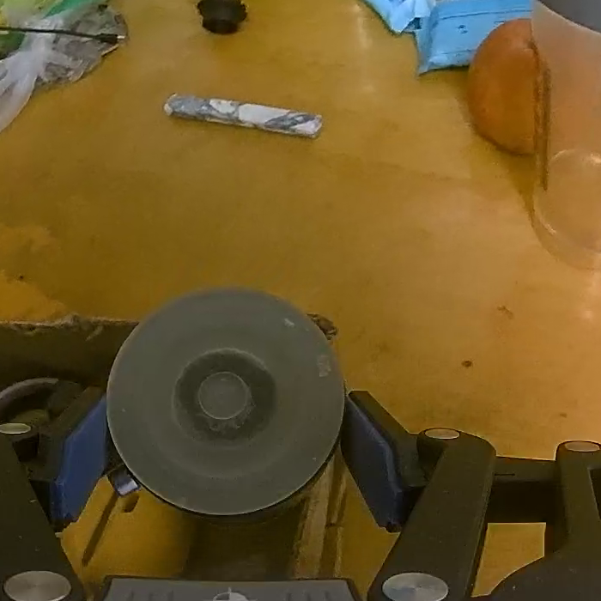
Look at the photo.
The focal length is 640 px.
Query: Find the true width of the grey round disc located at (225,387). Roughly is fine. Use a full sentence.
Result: The width across the grey round disc located at (225,387) works out to 5 cm.
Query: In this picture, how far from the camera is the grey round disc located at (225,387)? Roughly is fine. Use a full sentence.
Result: The distance from the camera to the grey round disc located at (225,387) is 13 cm.
